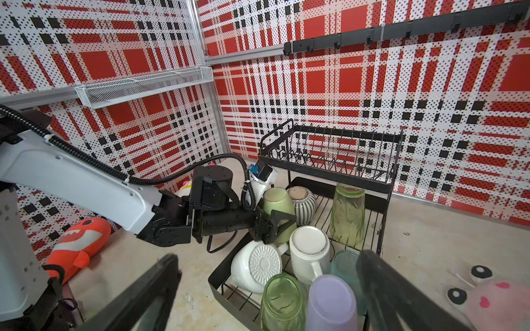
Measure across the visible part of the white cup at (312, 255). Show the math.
Physical size: about 7.5 cm
Edge pixels: (290, 255), (329, 255)
Size in the image = 329 - 290 = 39 px
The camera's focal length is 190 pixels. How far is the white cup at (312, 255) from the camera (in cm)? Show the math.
Depth = focal length * physical size / size in the image = 190 * 7.5 / 39 = 36.5 cm
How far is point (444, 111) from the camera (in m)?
0.50
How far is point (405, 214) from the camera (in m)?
0.55
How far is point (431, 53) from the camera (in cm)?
46.3
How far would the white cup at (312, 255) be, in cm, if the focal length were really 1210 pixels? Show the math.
Depth = focal length * physical size / size in the image = 1210 * 7.5 / 39 = 232.7 cm
